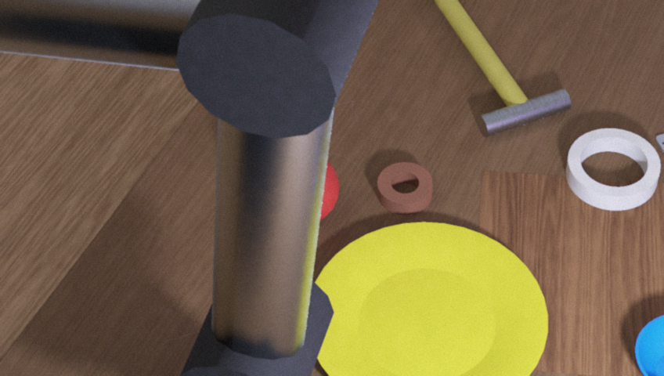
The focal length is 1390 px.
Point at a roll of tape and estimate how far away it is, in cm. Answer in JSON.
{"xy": [607, 193], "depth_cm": 154.8}
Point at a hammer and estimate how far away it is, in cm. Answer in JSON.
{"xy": [500, 79], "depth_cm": 167.0}
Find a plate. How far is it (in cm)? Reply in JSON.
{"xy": [431, 305], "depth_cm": 147.8}
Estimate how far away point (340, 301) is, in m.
1.48
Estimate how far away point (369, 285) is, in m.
1.50
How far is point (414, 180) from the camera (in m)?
1.59
